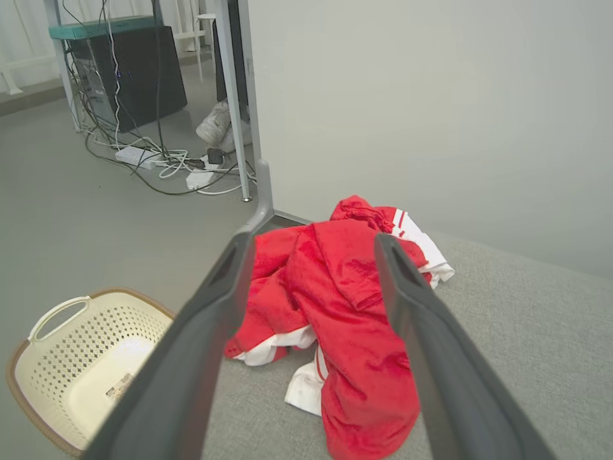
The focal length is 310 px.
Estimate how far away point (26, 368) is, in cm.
52.6
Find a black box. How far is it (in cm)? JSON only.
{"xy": [131, 70], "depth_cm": 169.2}
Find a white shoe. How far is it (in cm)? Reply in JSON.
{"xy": [216, 125], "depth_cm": 140.8}
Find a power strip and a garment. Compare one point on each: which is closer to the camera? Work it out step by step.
Power strip: at (199, 180), depth ~ 130.4 cm
Garment: at (354, 319), depth ~ 26.0 cm
Compare the depths: 26.0 < 130.4
Closer: garment
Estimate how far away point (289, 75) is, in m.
0.758
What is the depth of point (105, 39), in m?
1.537
